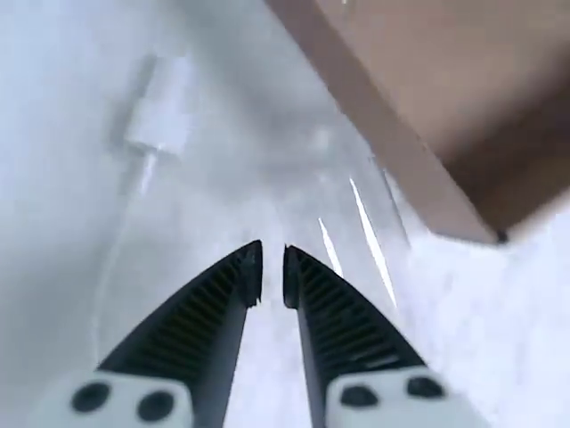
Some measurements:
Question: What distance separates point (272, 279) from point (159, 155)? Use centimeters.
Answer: 7.4 centimeters

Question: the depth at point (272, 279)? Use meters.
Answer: 0.179 meters

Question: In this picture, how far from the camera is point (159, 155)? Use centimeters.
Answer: 17.7 centimeters

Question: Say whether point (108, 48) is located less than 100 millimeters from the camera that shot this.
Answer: nope

